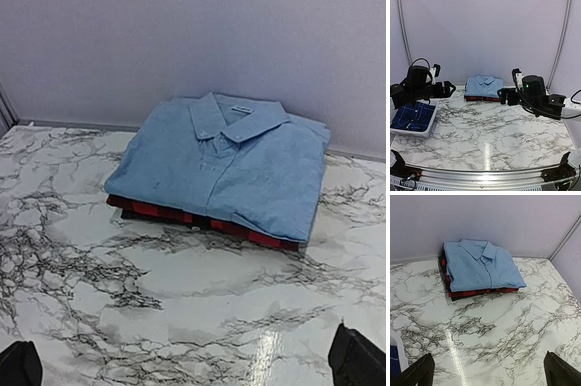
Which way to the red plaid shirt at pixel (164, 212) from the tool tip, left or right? left
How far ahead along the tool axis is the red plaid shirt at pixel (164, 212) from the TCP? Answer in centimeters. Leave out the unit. 32.5
